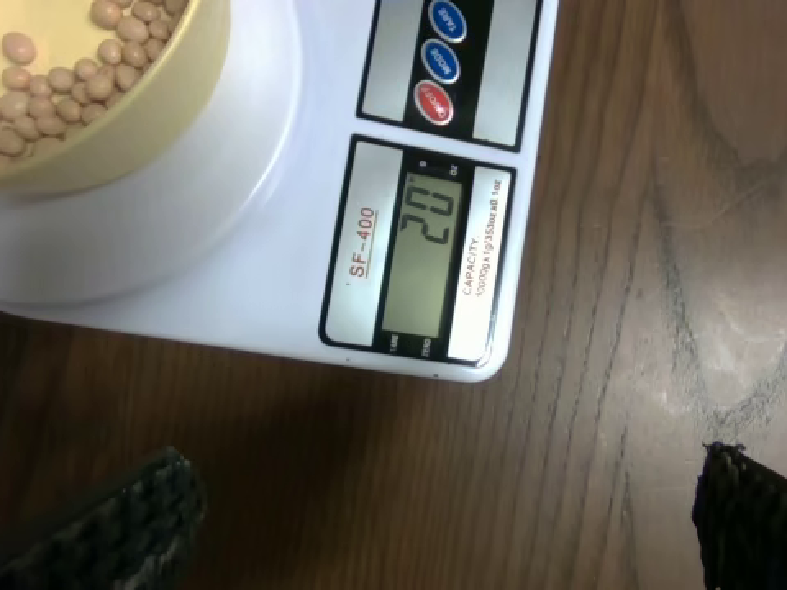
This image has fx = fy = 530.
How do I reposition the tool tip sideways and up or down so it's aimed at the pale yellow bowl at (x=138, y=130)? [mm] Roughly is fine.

71 left, 53 up

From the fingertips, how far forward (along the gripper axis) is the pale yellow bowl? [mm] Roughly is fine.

54

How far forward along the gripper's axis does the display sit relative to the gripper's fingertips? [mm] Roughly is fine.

94

